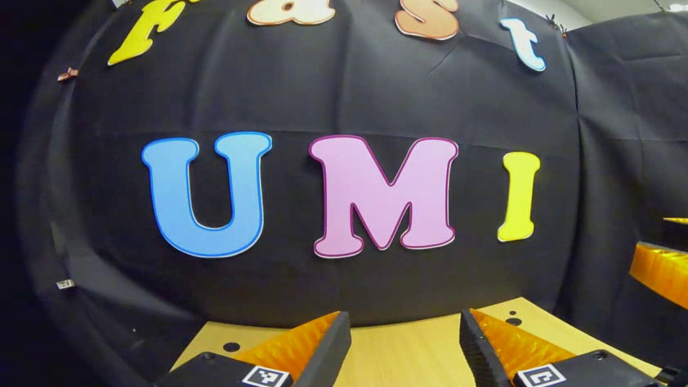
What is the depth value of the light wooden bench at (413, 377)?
0.419 metres
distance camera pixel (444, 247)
0.616 metres
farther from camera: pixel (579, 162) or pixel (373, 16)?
Pixel (579, 162)
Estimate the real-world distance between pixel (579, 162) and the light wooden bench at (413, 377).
0.940 metres
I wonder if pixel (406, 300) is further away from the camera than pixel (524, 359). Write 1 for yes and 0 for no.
1
